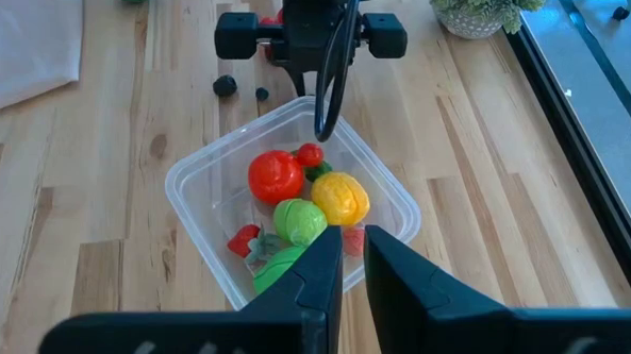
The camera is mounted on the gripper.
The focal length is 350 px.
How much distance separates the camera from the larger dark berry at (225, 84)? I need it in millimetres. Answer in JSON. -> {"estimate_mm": 432}
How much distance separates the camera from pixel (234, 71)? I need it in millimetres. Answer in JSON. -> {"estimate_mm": 458}
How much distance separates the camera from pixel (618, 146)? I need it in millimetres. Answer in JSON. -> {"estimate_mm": 1652}
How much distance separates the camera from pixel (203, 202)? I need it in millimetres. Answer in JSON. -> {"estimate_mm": 372}
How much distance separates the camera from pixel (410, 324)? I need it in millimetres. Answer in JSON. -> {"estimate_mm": 64}
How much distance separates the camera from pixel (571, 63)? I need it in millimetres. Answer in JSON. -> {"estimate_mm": 1892}
